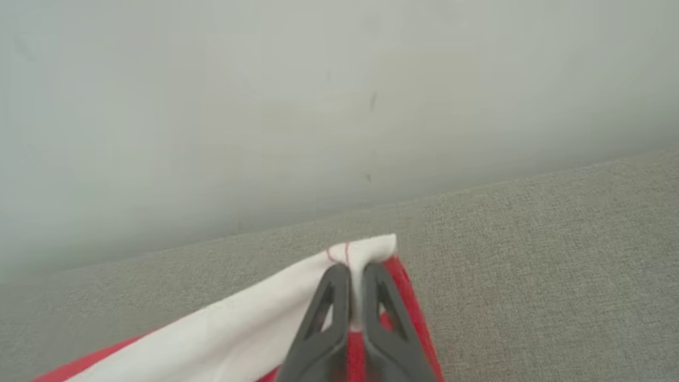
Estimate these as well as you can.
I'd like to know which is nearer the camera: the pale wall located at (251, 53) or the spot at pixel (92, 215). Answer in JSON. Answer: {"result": "pale wall located at (251, 53)"}
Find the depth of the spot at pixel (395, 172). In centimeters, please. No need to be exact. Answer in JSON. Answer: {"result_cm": 43}
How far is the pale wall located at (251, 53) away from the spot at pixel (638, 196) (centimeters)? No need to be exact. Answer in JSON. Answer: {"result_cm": 30}
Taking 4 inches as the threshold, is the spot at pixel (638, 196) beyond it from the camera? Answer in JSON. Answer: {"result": true}
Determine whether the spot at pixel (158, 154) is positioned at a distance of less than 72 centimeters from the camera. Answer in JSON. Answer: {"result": true}
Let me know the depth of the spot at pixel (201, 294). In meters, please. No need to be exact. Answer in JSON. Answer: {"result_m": 0.30}
